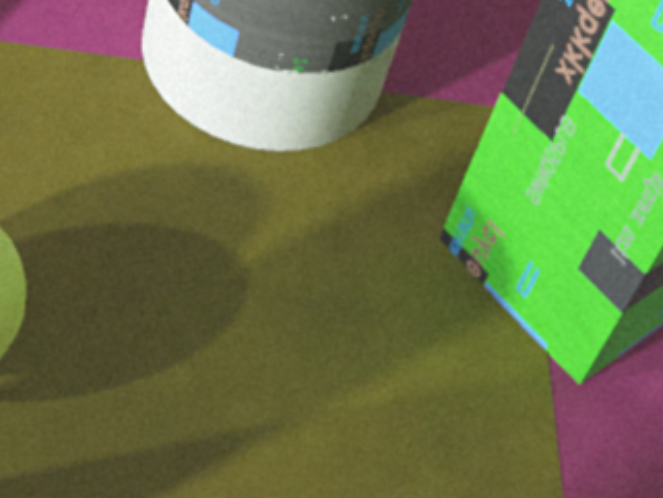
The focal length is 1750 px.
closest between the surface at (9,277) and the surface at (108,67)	the surface at (9,277)
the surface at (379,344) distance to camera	22 inches
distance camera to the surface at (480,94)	25 inches
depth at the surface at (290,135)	24 inches
